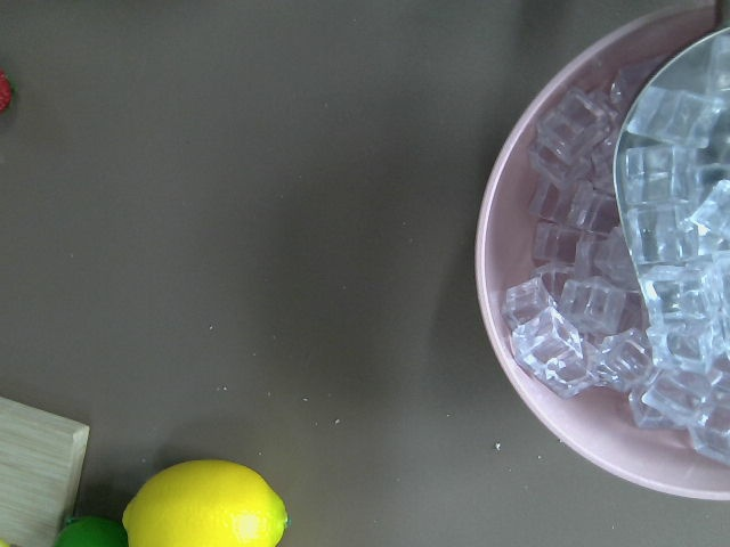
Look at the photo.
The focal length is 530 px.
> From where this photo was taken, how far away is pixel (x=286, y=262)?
12.9 inches.
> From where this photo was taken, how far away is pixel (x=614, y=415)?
10.5 inches.
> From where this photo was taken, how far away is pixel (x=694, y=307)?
8.8 inches.
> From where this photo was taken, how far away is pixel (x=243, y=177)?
12.8 inches.
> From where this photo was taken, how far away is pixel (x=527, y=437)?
12.8 inches.
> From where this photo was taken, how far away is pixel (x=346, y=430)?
13.2 inches.
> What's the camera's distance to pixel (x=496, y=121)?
12.2 inches.
